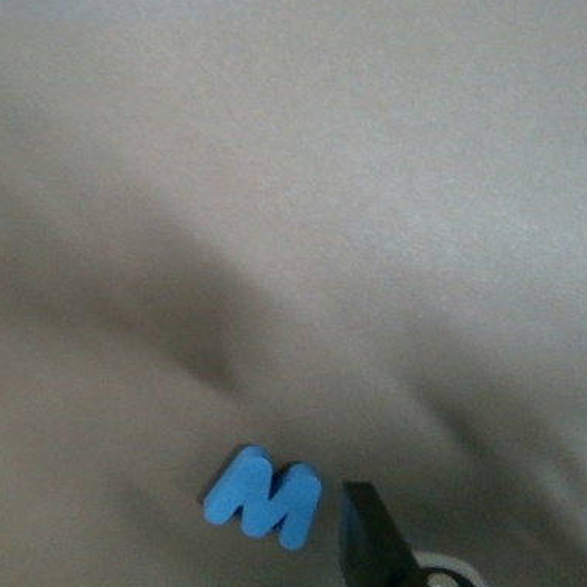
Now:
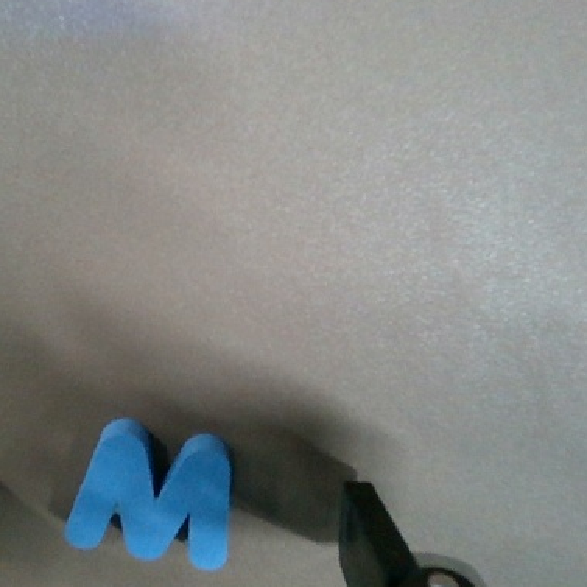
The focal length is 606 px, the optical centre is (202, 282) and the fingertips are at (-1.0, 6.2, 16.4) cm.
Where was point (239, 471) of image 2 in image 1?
[326, 489]
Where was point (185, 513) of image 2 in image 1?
[285, 512]
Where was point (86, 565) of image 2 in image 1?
[214, 534]
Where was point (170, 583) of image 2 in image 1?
[265, 554]
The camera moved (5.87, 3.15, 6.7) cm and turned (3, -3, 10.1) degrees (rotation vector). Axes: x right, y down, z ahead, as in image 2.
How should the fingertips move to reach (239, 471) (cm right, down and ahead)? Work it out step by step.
Match in image 1: (326, 489)
Lens distortion: small
Corrected for the turn = (326, 489) rotated by (-3, 3, -10.1) degrees = (401, 499)
Shift in x = 401 - 239 = 162 px
Pixels from centre = 401 - 202 = 199 px
Depth = (focal length × move right - pixels from centre × move ahead) / shift = (606 × 5.87 - 199 × 6.7) / 162 = (3557.22 - 1333.3) / 162 = 2223.92 / 162 = 13.7 cm
Right of the camera = (x - centre x) × depth / focal length = (239 - 202) × 13.7 / 606 = 0.8 cm
Down from the camera = (y - centre y) × depth / focal length = (471 - 282) × 13.7 / 606 = 4.3 cm
Offset = (right, down, depth) - fingertips = (0.8, 4.3, 13.7) - (-1.0, 6.2, 16.4) = (1.8, -1.9, -2.7) cm
Is that point where the fingertips would close? no
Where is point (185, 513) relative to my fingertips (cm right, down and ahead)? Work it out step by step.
Match in image 1: (285, 512)
Lens distortion: small
Corrected for the turn = (285, 512) rotated by (-3, 3, -10.1) degrees = (363, 530)
Shift in x = 363 - 185 = 178 px
Pixels from centre = 363 - 202 = 161 px
Depth = (focal length × move right - pixels from centre × move ahead) / shift = (606 × 5.87 - 161 × 6.7) / 178 = (3557.22 - 1078.7) / 178 = 2478.52 / 178 = 13.9 cm
Right of the camera = (x - centre x) × depth / focal length = (185 - 202) × 13.9 / 606 = -0.4 cm
Down from the camera = (y - centre y) × depth / focal length = (513 - 282) × 13.9 / 606 = 5.3 cm
Offset = (right, down, depth) - fingertips = (-0.4, 5.3, 13.9) - (-1.0, 6.2, 16.4) = (0.6, -0.9, -2.5) cm
Is that point where the fingertips would close? maybe
